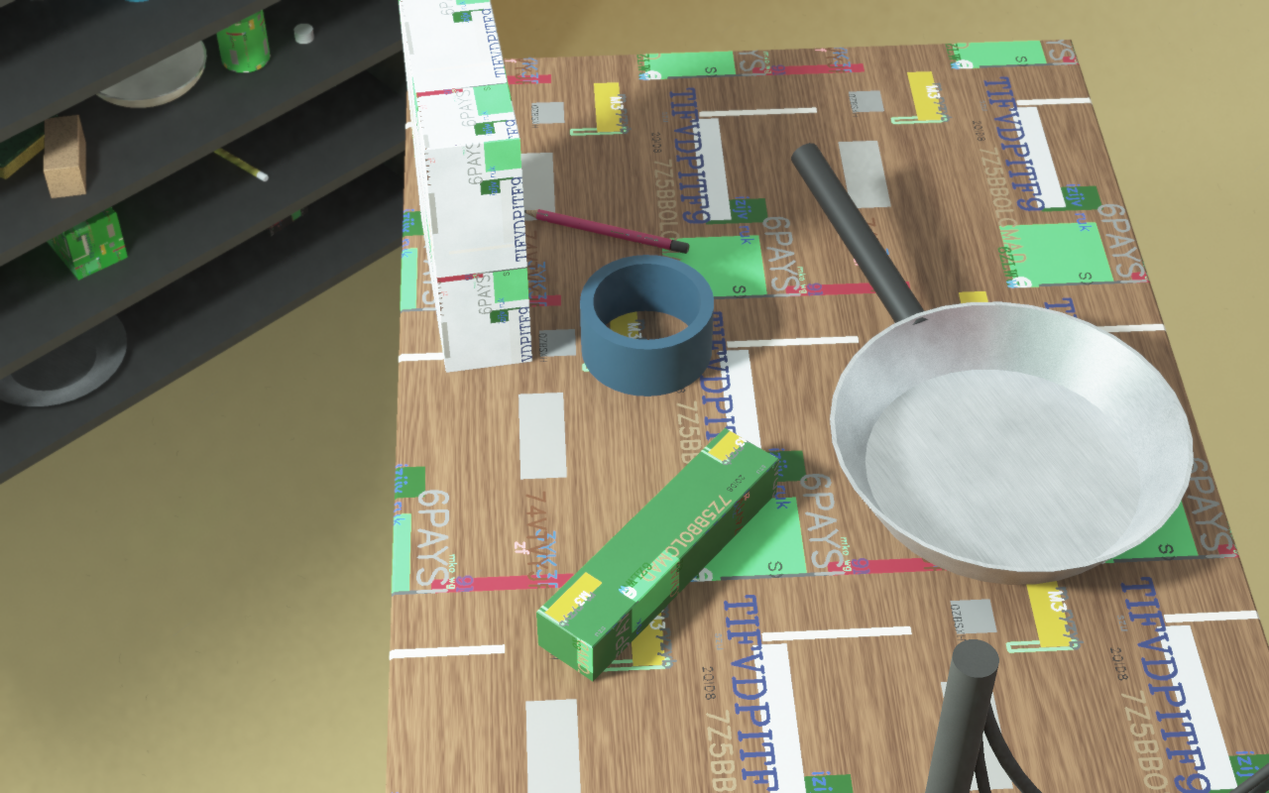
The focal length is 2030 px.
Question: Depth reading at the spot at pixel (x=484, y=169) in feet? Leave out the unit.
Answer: 4

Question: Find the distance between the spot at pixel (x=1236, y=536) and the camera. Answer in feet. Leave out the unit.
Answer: 8

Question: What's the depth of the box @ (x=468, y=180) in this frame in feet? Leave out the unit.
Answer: 4

